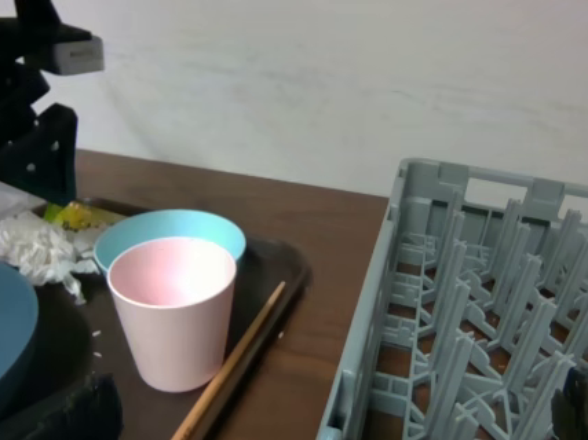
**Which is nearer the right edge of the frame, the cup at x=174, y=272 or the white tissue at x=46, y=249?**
the cup

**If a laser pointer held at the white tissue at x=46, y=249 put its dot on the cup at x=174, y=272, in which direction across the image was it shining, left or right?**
right

